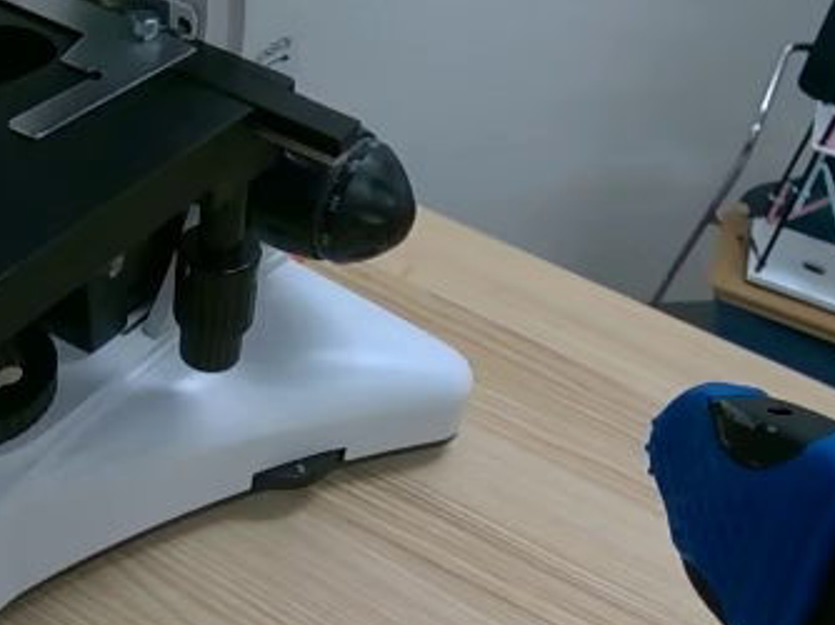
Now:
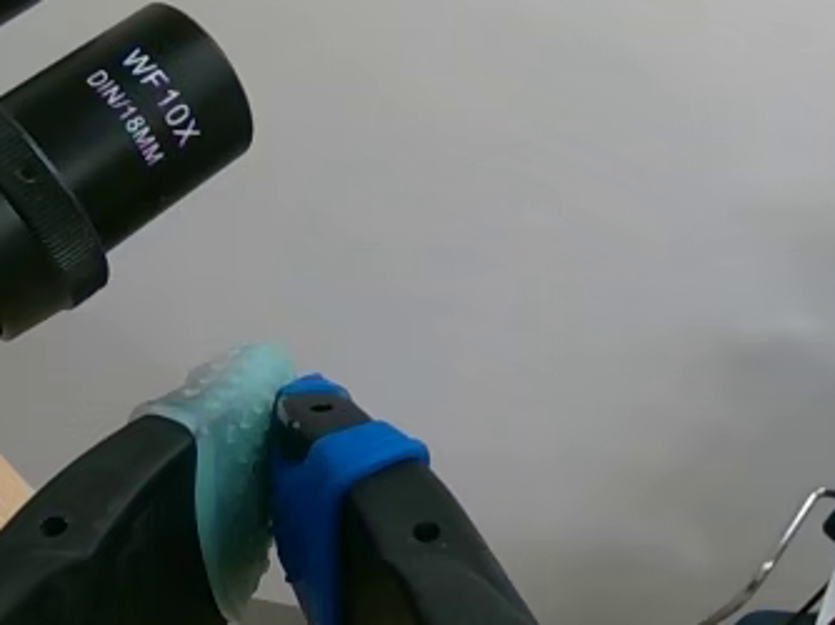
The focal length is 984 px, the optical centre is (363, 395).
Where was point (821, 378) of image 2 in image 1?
out of view
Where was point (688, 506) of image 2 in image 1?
[671, 121]
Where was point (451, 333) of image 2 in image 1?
[425, 1]
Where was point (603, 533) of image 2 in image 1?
[601, 169]
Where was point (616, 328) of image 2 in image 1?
out of view
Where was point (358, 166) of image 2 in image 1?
out of view
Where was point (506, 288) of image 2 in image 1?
out of view
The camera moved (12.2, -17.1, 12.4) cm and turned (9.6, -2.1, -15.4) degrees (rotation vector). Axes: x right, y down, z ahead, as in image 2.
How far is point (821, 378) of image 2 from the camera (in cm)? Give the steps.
Match in image 1: out of view, so can't triangulate
Depth ≈ 119.1 cm
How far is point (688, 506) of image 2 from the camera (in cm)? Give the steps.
Match in image 1: (671, 121)
Lens distortion: small
With the camera's turn undone = (671, 121) rotated by (-9.6, 2.1, 15.4) degrees = (742, 382)
Parallax in y = 382 - 506 = -124 px
Pixels from centre = 382 - 395 = -13 px
Depth = (focal length * move down - pixels from centre * move ahead) / parallax = (984 * (-17.1) - (-13) * 12.4) / (-124) = (-16826.4 - (-161.2)) / (-124) = -16665.2 / (-124) = 134.4 cm
